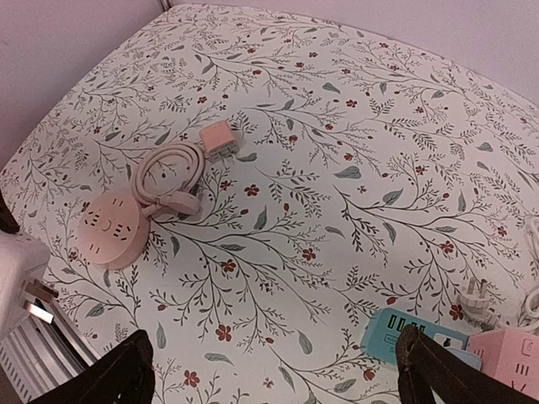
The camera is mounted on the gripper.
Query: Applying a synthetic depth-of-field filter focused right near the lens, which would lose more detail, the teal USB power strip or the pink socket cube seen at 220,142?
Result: The pink socket cube
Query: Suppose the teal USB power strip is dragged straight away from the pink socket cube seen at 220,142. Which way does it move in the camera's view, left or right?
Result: Right
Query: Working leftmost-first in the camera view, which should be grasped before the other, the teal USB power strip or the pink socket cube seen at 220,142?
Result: The pink socket cube
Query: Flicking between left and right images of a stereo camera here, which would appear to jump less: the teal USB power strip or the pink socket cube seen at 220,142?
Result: The pink socket cube
